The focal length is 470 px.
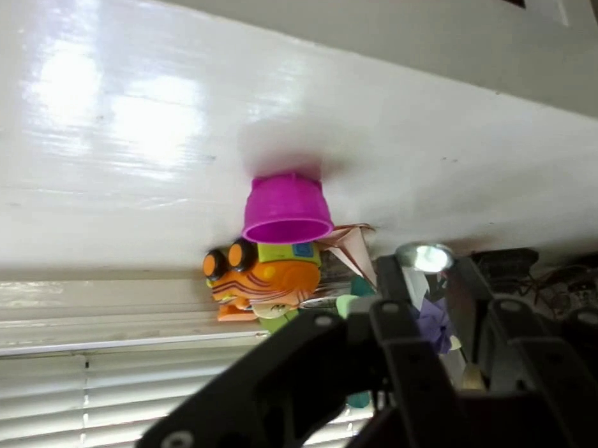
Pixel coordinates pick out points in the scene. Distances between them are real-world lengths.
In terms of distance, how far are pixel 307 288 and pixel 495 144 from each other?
0.753 ft

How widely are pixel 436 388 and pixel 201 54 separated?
0.15m

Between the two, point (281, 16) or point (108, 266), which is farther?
point (108, 266)

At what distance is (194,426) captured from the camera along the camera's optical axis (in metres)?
0.09

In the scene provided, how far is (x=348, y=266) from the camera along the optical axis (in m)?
0.45

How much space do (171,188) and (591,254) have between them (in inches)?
24.99

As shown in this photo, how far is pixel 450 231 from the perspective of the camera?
0.47m

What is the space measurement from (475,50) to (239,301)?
0.31 meters

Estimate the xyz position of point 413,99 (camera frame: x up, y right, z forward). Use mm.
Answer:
(60, 55, 219)

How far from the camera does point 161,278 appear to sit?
0.55 metres

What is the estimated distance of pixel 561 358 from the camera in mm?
93

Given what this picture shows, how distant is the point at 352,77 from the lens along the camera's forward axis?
20.0 cm

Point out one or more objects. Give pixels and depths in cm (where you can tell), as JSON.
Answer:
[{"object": "orange toy car", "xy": [277, 280], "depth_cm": 42.2}, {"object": "counter", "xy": [89, 204], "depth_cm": 32.4}, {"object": "shiny glass bead", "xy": [429, 257]}, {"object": "pink cup", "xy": [287, 204], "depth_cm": 28.2}]

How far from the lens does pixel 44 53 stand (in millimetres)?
179

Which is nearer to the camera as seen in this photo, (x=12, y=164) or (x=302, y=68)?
(x=302, y=68)

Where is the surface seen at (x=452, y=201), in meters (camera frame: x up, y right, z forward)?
(0.018, 0.127, 0.378)

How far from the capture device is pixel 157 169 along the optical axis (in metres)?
0.28

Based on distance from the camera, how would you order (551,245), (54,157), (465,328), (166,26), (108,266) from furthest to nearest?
1. (551,245)
2. (108,266)
3. (54,157)
4. (166,26)
5. (465,328)
